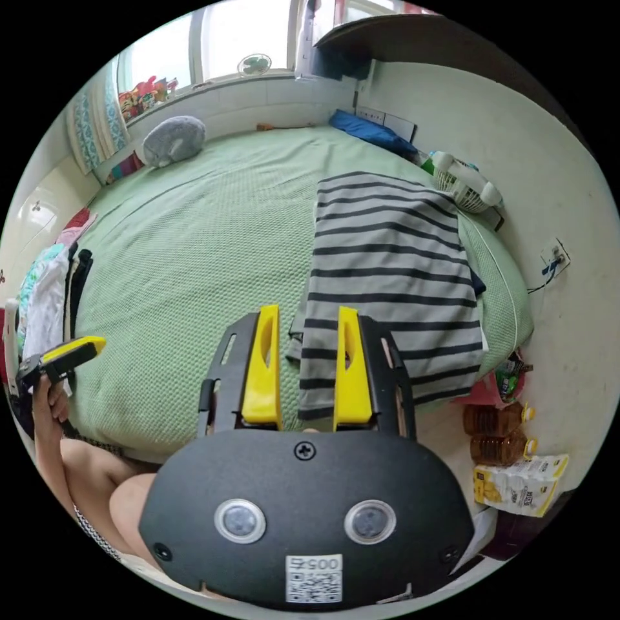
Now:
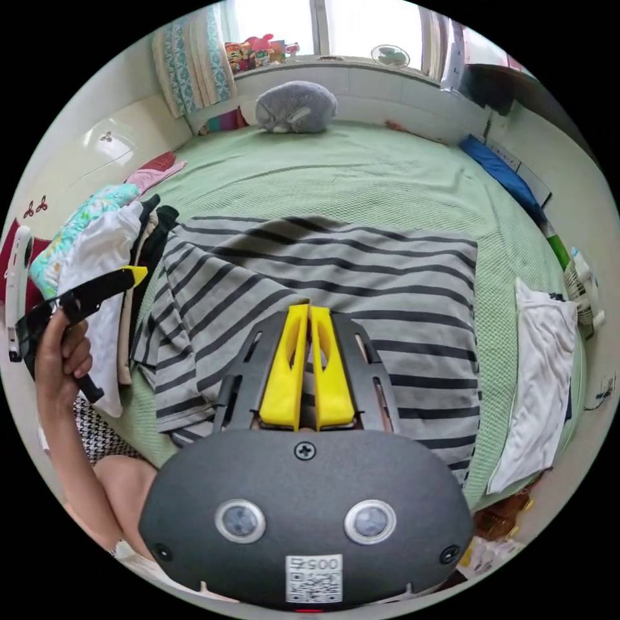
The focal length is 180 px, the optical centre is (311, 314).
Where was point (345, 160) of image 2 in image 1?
[200, 173]
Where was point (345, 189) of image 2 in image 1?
[186, 195]
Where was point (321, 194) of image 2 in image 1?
[170, 205]
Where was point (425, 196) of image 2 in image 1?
[248, 173]
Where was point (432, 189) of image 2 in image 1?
[259, 166]
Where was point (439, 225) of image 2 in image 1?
[248, 187]
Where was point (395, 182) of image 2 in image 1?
[226, 174]
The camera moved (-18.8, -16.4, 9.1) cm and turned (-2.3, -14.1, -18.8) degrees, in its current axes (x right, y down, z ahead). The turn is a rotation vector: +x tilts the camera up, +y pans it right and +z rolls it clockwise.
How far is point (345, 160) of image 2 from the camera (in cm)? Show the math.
In image 1: (200, 173)
Lens distortion: too large to triangulate
Depth: about 39.4 cm
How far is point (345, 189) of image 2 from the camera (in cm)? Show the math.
In image 1: (186, 195)
Lens distortion: too large to triangulate
Depth: about 30.3 cm
